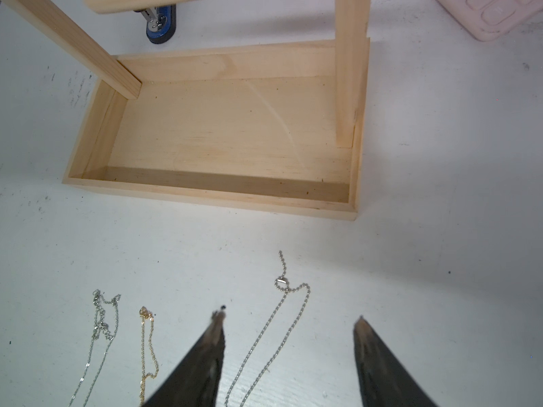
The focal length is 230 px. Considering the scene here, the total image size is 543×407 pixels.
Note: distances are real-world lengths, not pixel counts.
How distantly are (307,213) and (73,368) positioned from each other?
27.8 centimetres

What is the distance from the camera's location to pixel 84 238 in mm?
278

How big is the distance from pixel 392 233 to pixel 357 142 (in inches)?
3.11

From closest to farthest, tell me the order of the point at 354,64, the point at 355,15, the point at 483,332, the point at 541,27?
the point at 355,15, the point at 354,64, the point at 483,332, the point at 541,27

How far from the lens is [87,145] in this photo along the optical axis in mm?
268

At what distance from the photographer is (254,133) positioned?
24.8 centimetres

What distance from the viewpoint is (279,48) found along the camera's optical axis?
0.224 m

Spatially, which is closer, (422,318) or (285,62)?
(422,318)

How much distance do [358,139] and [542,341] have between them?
0.187m

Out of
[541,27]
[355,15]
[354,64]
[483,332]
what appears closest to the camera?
[355,15]

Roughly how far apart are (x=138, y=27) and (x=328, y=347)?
45.0 centimetres

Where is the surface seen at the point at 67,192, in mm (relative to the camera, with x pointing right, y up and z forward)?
(-253, 13, 302)

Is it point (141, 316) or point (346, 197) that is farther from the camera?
point (141, 316)

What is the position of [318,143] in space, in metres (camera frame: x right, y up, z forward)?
(0.048, 0.056, 0.225)

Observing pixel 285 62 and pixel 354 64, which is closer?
pixel 354 64

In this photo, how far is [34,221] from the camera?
0.304 metres

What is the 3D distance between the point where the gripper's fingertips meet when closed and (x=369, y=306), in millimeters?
120

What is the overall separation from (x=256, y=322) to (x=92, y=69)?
304 millimetres

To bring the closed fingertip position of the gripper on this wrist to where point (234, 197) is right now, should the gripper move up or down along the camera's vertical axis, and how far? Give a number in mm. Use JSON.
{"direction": "up", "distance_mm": 55}

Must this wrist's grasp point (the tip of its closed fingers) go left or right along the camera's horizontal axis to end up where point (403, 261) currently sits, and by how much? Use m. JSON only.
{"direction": "right", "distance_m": 0.104}

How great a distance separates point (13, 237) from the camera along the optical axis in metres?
0.307

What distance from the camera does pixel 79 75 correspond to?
349 millimetres

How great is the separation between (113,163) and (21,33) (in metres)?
0.348

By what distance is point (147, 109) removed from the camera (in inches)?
11.62

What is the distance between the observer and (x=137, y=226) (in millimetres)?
263

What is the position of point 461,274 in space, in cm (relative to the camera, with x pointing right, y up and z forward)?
(15.0, -5.3, 17.2)

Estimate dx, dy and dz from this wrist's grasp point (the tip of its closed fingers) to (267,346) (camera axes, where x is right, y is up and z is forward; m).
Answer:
(-0.009, -0.065, 0.104)
